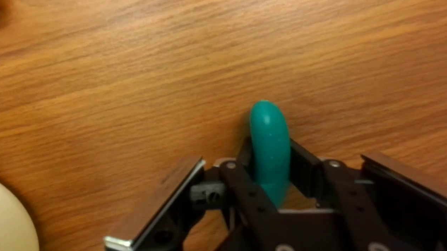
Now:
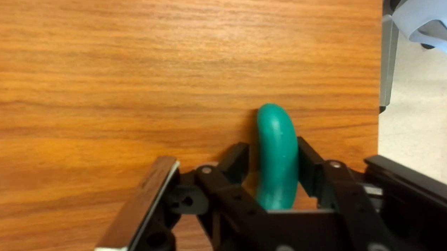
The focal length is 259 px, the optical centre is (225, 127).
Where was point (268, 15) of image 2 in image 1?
out of view
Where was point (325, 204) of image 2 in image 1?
on the gripper
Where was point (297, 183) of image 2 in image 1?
on the gripper
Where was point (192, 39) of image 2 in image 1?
out of view
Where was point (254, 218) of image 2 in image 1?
on the gripper
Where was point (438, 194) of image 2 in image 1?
on the gripper
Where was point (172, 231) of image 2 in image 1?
on the gripper
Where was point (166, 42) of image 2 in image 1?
out of view
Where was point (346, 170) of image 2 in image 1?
on the gripper
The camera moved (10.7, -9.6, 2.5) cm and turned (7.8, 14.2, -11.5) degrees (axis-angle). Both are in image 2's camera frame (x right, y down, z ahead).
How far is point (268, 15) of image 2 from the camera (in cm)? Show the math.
In image 1: out of view, so can't triangulate
Depth by eye ~ 16.3 cm
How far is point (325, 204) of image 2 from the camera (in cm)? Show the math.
In image 1: it moves with the camera, so can't triangulate
Depth by eye ~ 9.1 cm
